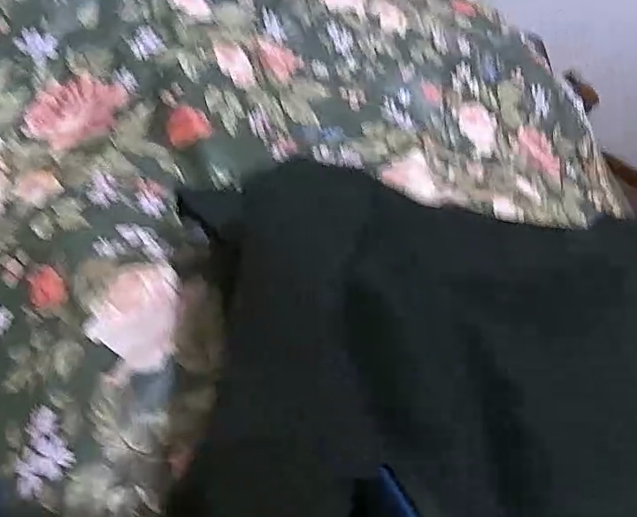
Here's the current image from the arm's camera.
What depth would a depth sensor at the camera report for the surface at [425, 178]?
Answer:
30.9 centimetres, roughly.
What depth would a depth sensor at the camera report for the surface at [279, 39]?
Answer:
40.8 centimetres, roughly.
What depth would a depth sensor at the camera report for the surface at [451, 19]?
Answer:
48.0 centimetres, roughly.
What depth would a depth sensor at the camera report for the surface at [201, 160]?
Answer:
27.1 centimetres, roughly.
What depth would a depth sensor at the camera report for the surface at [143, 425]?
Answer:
14.7 centimetres, roughly.
